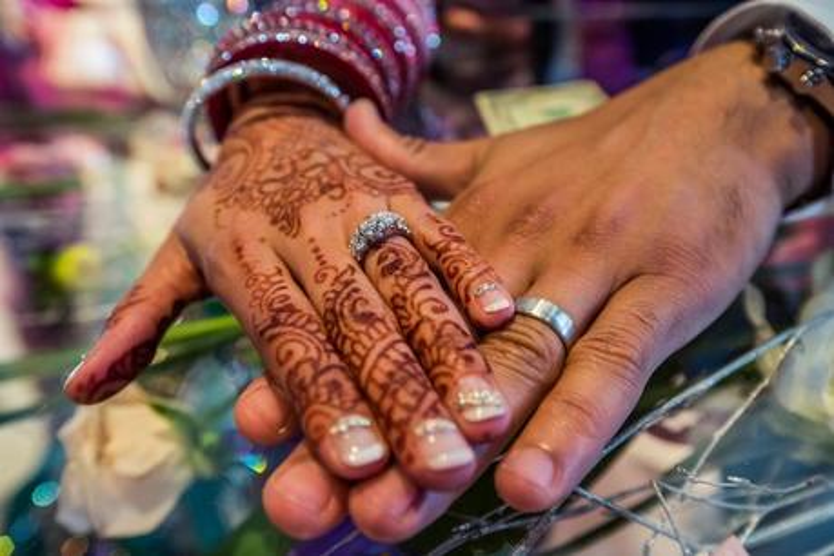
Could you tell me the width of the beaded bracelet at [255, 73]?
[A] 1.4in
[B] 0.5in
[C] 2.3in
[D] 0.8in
C
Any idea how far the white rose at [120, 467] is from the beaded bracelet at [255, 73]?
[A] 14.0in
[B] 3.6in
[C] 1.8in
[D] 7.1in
D
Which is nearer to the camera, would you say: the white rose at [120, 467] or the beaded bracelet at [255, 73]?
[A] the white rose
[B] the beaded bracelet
A
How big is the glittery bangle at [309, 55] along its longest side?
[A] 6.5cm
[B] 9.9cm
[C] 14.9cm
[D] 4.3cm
A
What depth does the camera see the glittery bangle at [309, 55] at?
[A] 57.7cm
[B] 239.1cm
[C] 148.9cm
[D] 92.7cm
A
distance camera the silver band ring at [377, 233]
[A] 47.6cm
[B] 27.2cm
A
